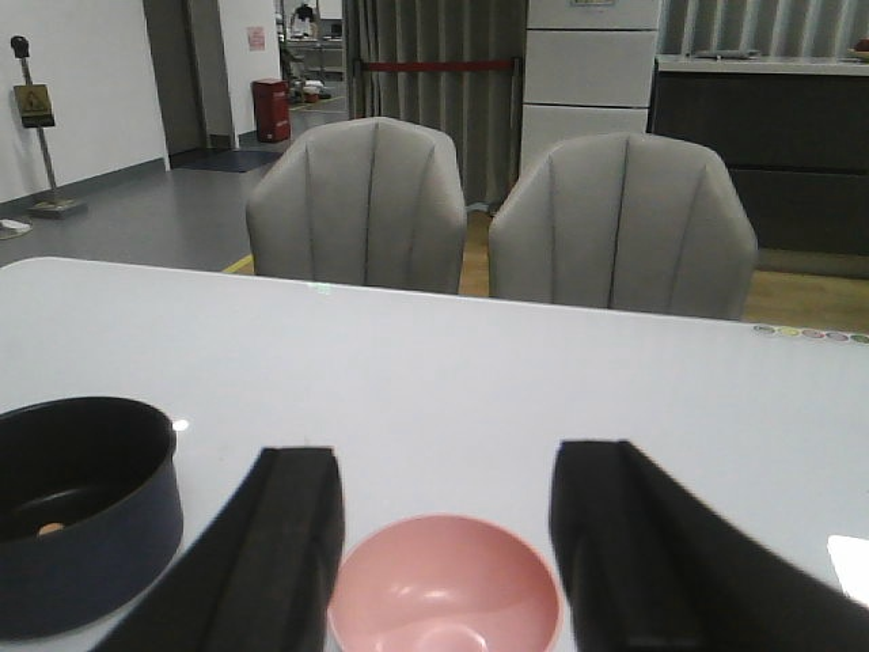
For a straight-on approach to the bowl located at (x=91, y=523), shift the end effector 208 mm to the left and 190 mm down.
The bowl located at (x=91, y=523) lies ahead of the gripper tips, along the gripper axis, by 234 mm.
